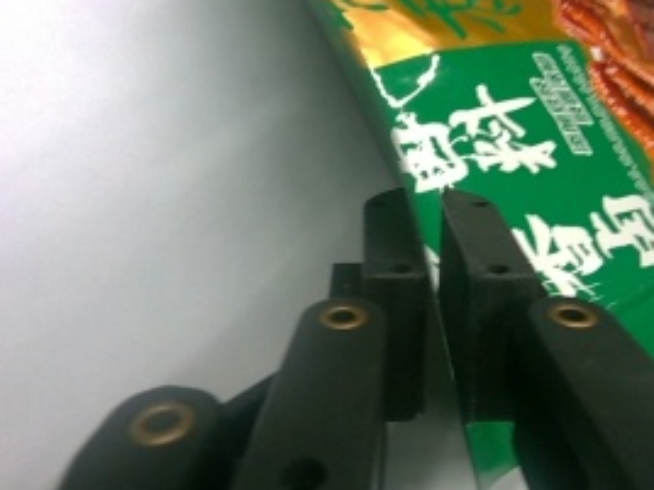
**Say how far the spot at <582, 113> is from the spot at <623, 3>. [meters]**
approx. 0.072 meters

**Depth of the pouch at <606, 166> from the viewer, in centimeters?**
approx. 13.9 centimeters

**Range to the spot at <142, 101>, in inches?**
approx. 5.0 inches

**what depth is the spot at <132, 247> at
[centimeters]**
approx. 11.0 centimeters

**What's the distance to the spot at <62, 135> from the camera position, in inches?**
approx. 4.7 inches

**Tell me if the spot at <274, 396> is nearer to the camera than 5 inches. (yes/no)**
yes

